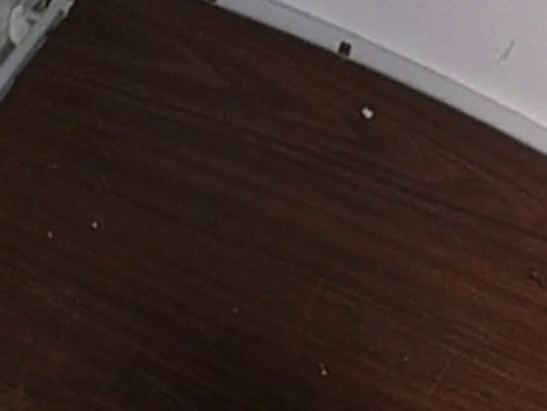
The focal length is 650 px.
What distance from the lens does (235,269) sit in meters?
0.34

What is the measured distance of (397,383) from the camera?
0.32 metres

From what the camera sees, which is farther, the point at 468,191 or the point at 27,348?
the point at 468,191

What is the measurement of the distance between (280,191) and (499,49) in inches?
6.42

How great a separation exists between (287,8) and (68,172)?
0.18 m

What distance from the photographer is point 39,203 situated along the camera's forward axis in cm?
34.3

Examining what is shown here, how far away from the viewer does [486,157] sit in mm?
391

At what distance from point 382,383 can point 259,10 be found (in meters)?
0.25

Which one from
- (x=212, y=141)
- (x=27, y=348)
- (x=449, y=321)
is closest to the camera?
(x=27, y=348)

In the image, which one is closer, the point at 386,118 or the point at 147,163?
the point at 147,163

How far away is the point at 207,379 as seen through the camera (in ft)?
1.03

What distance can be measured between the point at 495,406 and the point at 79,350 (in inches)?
8.76

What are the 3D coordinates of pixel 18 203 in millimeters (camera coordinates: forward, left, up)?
(342, 141, 4)

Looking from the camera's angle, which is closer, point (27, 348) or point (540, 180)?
point (27, 348)

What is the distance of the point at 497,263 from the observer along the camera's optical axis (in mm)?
361

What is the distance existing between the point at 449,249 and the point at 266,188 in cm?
10.9

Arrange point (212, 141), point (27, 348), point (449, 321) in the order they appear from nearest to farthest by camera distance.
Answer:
1. point (27, 348)
2. point (449, 321)
3. point (212, 141)

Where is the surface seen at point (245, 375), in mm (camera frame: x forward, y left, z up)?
(317, 14, -84)

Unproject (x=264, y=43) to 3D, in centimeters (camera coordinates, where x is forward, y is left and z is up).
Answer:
(40.6, 0.6, 10.3)

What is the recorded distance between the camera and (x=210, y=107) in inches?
15.01

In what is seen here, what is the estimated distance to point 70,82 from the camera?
0.38m

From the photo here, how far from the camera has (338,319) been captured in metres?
0.34

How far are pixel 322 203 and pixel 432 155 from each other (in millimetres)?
78
